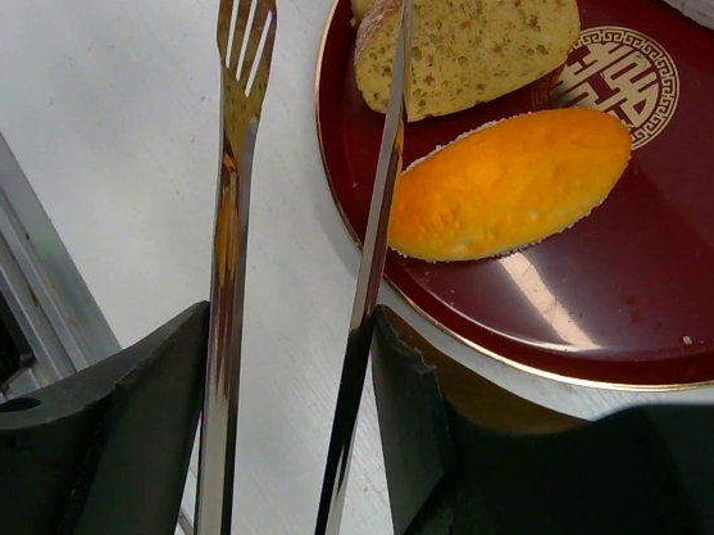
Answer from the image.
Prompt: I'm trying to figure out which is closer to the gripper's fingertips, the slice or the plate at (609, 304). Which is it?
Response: The slice

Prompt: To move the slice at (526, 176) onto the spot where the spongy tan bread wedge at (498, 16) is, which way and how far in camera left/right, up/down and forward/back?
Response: Left 4 mm, up 82 mm, forward 22 mm

